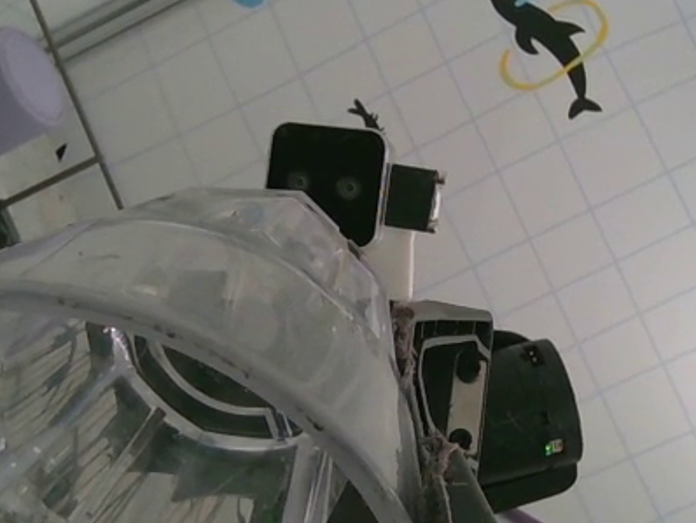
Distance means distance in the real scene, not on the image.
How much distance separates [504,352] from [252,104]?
604 mm

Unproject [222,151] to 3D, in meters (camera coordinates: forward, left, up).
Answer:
(0.830, 0.148, 0.132)

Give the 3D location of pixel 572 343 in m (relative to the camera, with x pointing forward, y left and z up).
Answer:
(0.771, -0.258, -0.094)

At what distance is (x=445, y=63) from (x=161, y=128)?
1.141 feet

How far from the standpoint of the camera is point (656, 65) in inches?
29.69

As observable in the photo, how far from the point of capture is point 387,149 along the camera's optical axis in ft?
0.793

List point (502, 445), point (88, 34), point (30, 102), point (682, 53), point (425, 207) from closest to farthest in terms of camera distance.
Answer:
point (425, 207), point (502, 445), point (30, 102), point (682, 53), point (88, 34)

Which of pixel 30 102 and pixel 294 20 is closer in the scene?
pixel 30 102

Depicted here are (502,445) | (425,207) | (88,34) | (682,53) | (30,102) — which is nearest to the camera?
(425,207)

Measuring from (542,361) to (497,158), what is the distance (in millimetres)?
527

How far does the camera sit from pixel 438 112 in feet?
2.597

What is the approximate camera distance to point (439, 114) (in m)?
0.791

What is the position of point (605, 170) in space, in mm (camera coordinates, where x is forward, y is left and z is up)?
(763, -296, 104)

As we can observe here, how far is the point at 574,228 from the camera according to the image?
0.768 metres

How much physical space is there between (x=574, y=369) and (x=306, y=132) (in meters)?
0.616

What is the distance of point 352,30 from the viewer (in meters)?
0.806

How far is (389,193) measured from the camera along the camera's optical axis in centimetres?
24.2

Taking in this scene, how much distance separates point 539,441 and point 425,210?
0.362 feet

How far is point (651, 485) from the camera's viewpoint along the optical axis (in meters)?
0.756

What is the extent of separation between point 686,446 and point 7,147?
28.66 inches

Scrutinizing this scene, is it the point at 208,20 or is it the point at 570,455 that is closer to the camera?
the point at 570,455

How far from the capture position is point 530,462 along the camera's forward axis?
0.277 metres
